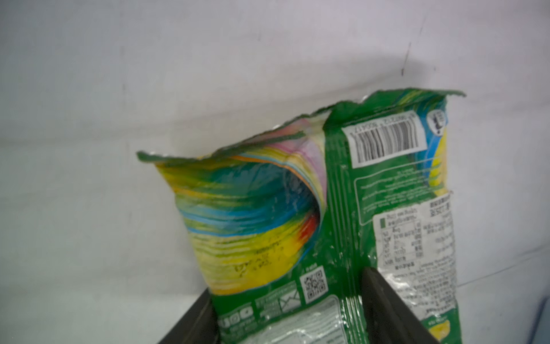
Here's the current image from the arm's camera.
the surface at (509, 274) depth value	12.8 cm
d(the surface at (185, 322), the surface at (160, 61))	9.3 cm
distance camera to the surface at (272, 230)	7.6 cm
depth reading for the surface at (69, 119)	7.7 cm
